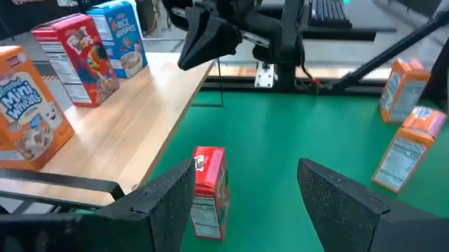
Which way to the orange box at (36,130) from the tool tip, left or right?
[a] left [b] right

a

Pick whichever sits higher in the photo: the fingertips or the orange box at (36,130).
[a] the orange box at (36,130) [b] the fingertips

a

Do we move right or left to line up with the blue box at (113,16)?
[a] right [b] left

b

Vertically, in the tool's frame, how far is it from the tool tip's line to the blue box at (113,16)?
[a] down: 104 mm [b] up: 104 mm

b

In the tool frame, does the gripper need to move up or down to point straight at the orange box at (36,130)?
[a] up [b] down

b

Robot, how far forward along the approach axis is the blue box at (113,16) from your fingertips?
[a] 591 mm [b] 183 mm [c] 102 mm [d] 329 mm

d

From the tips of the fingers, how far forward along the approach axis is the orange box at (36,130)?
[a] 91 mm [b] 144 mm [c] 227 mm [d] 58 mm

b

